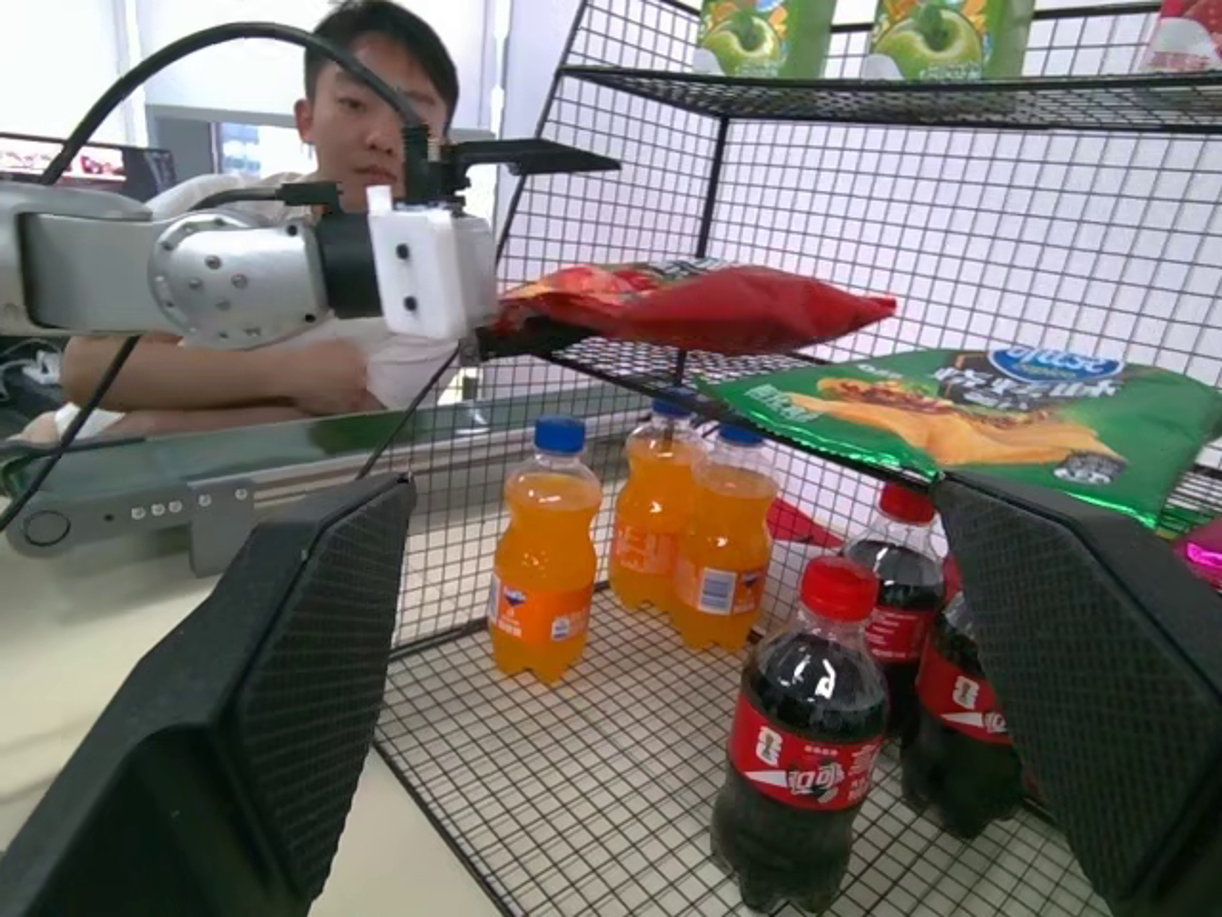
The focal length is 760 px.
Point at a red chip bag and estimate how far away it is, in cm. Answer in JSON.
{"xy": [718, 306], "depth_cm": 35.9}
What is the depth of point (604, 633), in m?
0.509
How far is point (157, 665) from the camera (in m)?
0.060
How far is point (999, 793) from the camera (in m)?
0.357
